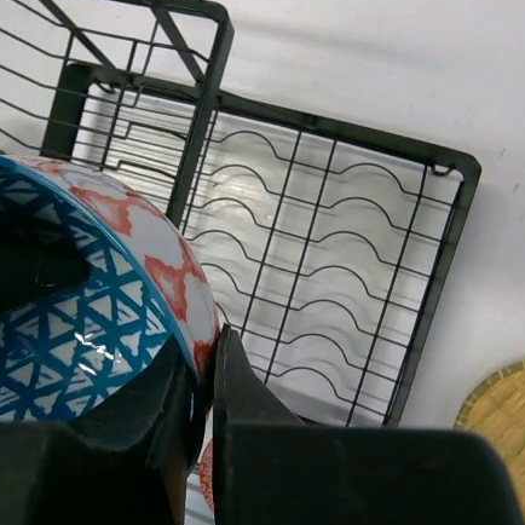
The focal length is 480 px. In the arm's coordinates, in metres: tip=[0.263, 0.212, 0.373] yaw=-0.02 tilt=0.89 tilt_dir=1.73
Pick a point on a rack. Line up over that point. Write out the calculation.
Rack: at (310, 270)
Where the gripper would land: (294, 296)
Error right in the image ≈ 0.016 m
Error up in the image ≈ 0.026 m
Image right, in the arm's axes = (cos(yaw), sin(yaw)) = (cos(-0.02), sin(-0.02)) = (1.000, -0.020)
Image up, in the arm's axes = (-sin(yaw), cos(yaw)) = (0.020, 1.000)
Move = error right · image right + error up · image up = 0.016 · (1.000, -0.020) + 0.026 · (0.020, 1.000) = (0.017, 0.026) m
Target = tip + move = (0.263, 0.212) + (0.017, 0.026) = (0.280, 0.238) m
Length of the move = √(0.017² + 0.026²) = 0.031 m
Lined up to begin with (within 0.02 m)? 0.031 ≥ 0.02, so no
